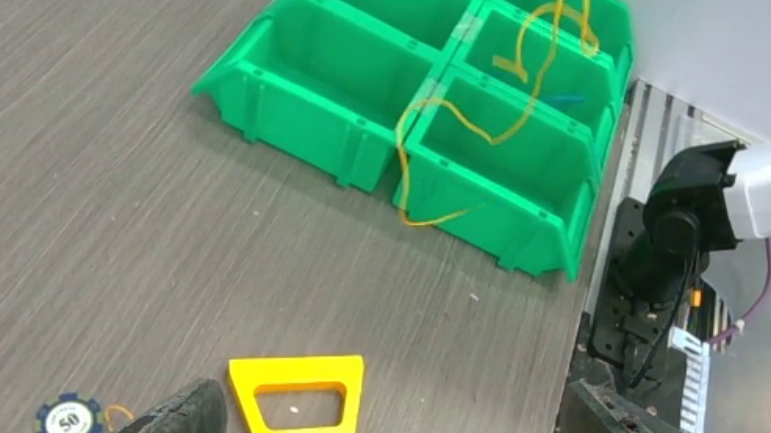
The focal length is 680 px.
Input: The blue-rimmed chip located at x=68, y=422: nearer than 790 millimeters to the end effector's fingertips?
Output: Yes.
